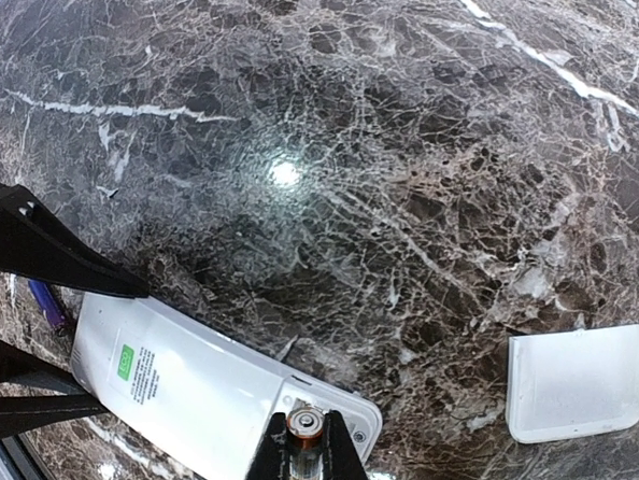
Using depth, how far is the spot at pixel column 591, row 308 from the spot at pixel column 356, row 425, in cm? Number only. 9.4
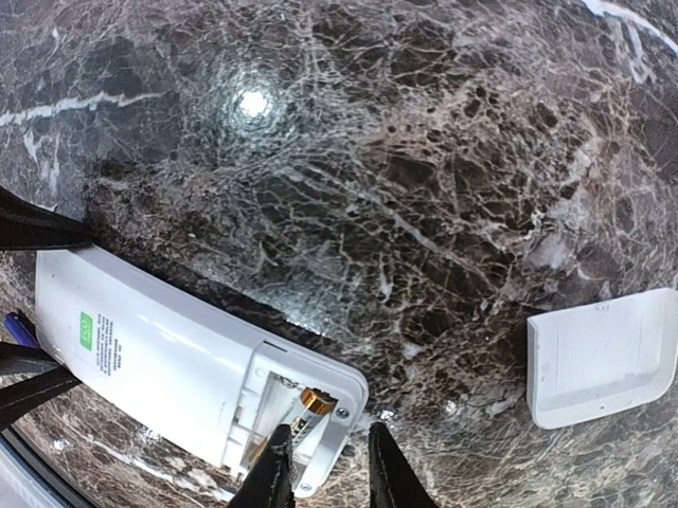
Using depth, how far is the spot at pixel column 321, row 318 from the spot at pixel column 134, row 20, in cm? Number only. 13.4
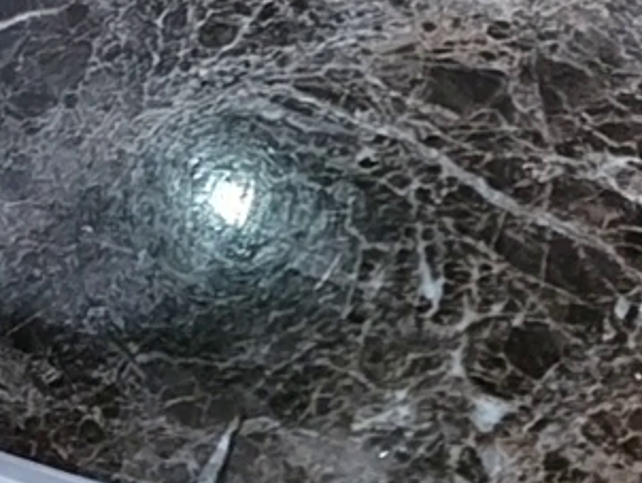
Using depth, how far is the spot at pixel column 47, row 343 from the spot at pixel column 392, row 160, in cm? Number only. 7.2
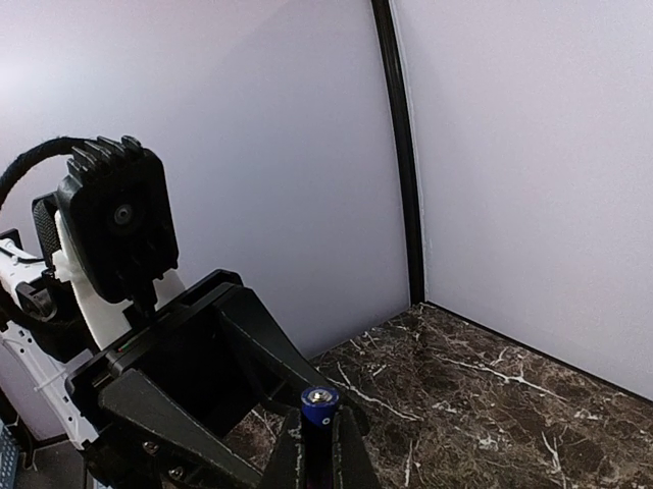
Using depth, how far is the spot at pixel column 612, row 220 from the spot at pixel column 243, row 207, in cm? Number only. 65.9
